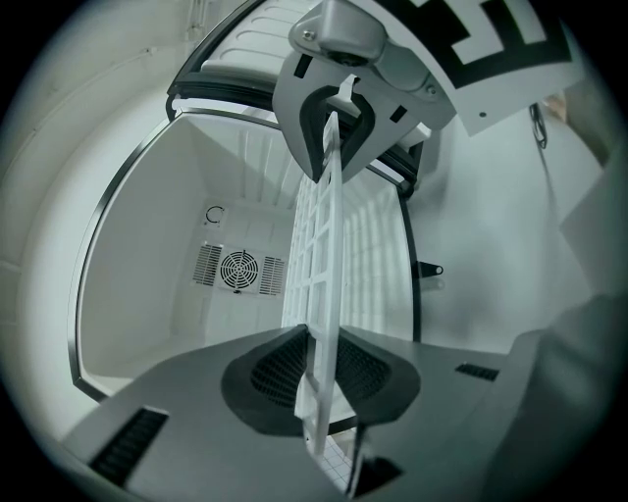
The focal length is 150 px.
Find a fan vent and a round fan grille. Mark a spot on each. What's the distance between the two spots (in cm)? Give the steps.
Fan vent: at (271, 282), depth ≈ 32.8 cm
Round fan grille: at (238, 267), depth ≈ 30.5 cm
Gap in the image plane ≈ 7.7 cm
Depth gap = 32.8 - 30.5 = 2.3 cm
Straight-line distance = √(gap in the image plane² + depth gap²) = √(7.7² + 2.3²) = 8.0 cm
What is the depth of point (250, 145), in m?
0.20
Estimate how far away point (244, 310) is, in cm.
28.5
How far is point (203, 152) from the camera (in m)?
0.20
